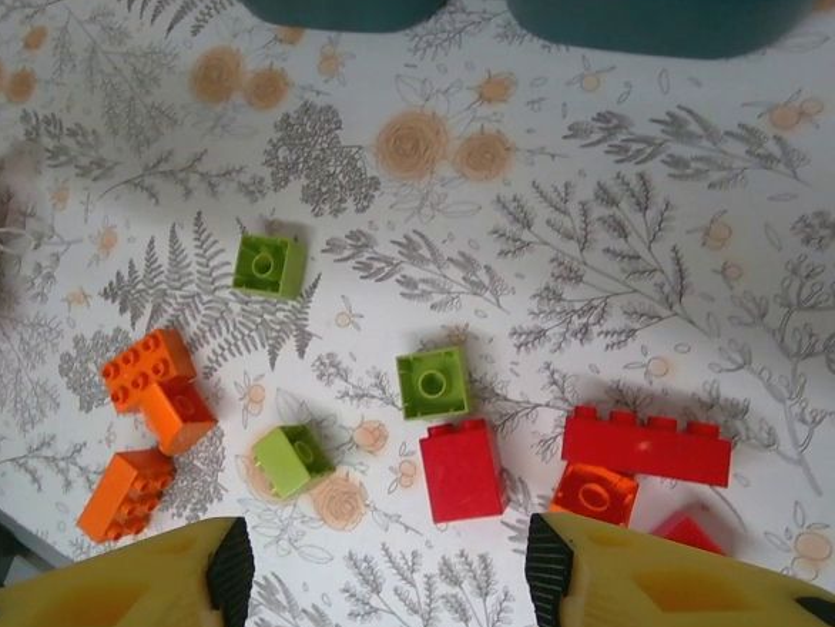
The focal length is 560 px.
Must the jaws be moved left so they line up with the long red brick at x=646, y=446? (yes/no)
Answer: No.
Tell me the sideways offset of the orange brick at x=593, y=492 relative to the end effector. (in inches) Count right as positive.
Answer: +3.6
How far past the fingertips, in the pointing direction, is the red square brick at x=460, y=473 in inches?
Answer: 5.0
Robot self-check: advance 8.3in in gripper direction; still short of the long red brick at x=646, y=446? (yes/no)
Answer: No.
Which direction, left or right, aligns the end effector with the red square brick at x=460, y=473?
Answer: right
How far is the orange brick at x=593, y=492 in front of your fingers, counting only the gripper's forward direction in inches?
Answer: 4.7
